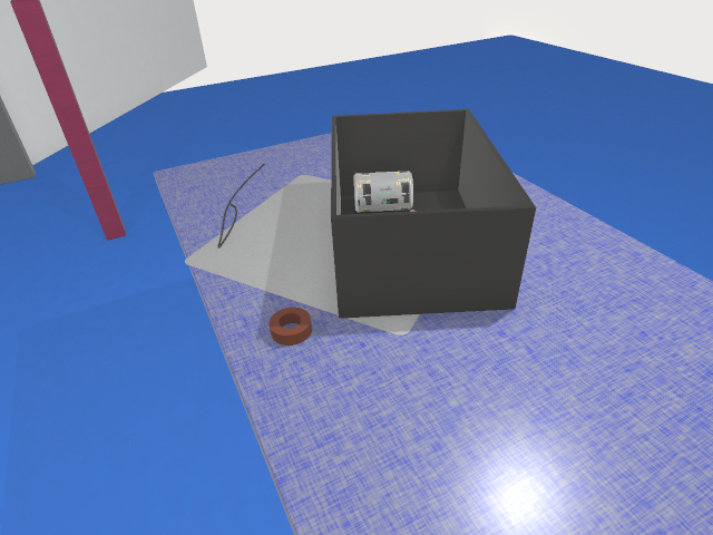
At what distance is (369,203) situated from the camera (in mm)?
915

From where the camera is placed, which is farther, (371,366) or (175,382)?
(175,382)

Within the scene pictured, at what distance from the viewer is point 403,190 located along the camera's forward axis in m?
0.906

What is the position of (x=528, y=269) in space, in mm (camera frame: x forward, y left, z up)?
(793, -281, -3)

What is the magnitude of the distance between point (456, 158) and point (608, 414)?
57.0 cm

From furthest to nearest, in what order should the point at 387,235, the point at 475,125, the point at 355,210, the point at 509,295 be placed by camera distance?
1. the point at 355,210
2. the point at 475,125
3. the point at 509,295
4. the point at 387,235

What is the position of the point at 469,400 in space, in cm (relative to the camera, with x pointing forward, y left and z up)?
(58.7, -13.6, -16.1)

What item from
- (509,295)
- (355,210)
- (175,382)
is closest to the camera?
(509,295)

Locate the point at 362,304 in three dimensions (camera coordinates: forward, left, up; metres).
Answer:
(0.699, -0.009, -0.054)

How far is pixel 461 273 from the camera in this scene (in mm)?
673

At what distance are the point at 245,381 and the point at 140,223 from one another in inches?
92.77

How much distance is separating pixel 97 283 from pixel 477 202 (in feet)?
6.559

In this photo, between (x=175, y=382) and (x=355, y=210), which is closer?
(x=355, y=210)

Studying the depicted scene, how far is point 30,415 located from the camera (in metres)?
1.669

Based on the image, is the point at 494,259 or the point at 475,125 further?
the point at 475,125

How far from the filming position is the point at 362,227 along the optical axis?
62.3 cm

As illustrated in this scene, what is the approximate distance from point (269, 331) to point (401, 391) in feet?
0.702

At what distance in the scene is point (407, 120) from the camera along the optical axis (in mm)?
923

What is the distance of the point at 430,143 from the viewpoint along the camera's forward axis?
37.44 inches

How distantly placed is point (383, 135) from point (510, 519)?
27.17 inches

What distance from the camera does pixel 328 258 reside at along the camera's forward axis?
2.751 feet

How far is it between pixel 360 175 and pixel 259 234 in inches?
8.68

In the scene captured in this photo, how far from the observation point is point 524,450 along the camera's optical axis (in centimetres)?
53.1
